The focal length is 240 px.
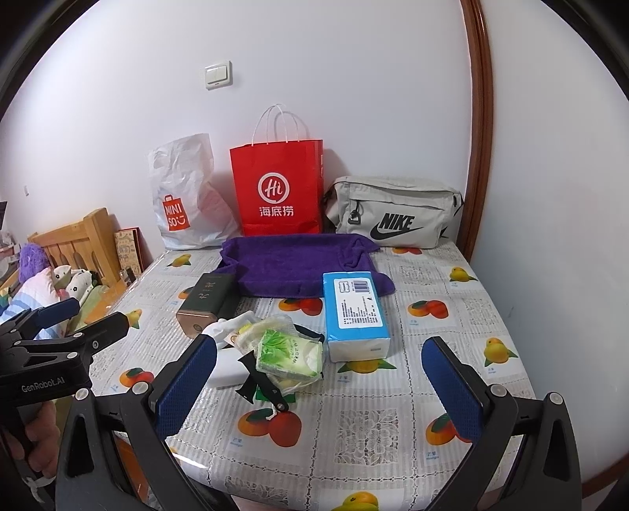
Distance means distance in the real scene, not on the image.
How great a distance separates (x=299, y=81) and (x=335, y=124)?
172 millimetres

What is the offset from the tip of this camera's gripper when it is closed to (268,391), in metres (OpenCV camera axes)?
(-0.069, 0.125, 0.153)

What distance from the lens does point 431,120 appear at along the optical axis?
574 millimetres

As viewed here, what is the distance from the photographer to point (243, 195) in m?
0.621

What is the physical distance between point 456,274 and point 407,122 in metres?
0.455

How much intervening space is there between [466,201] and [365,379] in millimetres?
683

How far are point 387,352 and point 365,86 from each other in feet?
2.219

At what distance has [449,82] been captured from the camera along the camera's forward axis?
49.6cm

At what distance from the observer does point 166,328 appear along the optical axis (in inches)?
15.66

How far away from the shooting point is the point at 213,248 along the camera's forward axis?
0.660 m

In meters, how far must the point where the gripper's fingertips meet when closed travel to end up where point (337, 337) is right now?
0.202

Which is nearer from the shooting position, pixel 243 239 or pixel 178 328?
pixel 178 328

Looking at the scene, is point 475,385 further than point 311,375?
No

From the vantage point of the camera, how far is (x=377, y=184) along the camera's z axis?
58.6 centimetres

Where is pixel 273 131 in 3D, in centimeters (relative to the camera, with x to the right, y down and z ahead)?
(-13.9, -40.3, 62.7)

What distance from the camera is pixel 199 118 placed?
0.597 m

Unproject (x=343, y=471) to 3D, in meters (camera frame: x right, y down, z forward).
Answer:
(0.028, 0.237, 0.206)

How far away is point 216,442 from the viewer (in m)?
0.230

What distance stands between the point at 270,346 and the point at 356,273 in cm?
21.9

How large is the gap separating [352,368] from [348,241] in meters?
0.357

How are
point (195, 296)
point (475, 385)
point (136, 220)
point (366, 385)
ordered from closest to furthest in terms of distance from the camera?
1. point (475, 385)
2. point (366, 385)
3. point (195, 296)
4. point (136, 220)

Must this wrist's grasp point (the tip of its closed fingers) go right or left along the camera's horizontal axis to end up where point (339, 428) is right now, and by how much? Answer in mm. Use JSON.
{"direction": "right", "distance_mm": 24}

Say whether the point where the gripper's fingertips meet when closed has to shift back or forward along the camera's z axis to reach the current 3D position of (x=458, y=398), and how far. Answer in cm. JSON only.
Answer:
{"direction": "back", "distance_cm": 6.0}

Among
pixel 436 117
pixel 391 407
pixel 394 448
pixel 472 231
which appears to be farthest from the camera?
pixel 472 231

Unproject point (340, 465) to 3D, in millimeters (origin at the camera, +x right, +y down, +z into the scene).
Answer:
(24, 231, 213)

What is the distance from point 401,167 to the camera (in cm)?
66.5

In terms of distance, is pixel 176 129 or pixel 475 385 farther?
pixel 176 129
